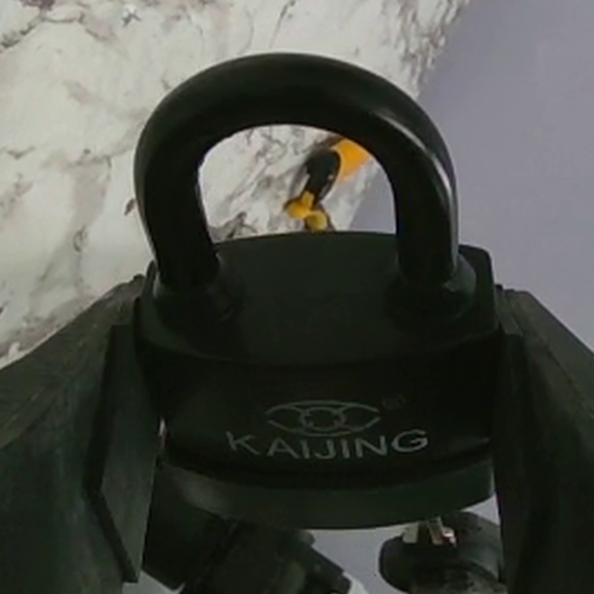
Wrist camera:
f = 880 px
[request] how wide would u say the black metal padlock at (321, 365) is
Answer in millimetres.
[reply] Looks like 53mm.
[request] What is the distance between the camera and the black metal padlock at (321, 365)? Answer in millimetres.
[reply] That's 120mm.
